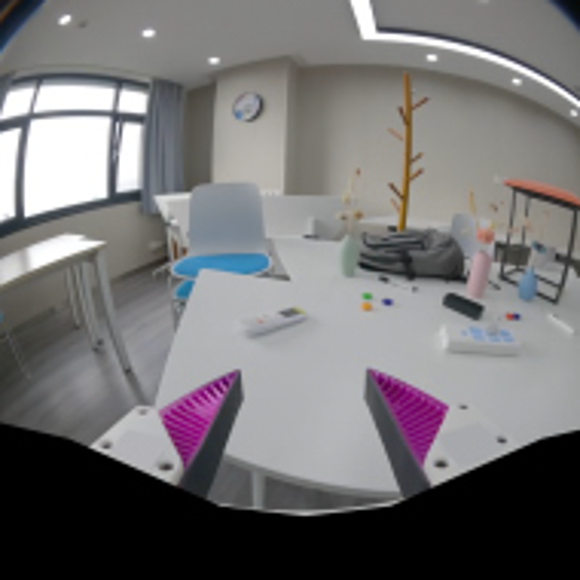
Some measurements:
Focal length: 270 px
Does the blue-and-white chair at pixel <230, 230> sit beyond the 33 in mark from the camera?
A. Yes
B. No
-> A
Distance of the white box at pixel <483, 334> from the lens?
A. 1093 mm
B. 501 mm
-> B
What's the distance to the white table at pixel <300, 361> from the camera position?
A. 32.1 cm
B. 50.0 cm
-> B
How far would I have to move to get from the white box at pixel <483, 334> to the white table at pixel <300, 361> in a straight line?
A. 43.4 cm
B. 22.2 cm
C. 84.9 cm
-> A
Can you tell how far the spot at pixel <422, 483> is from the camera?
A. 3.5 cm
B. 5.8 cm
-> B
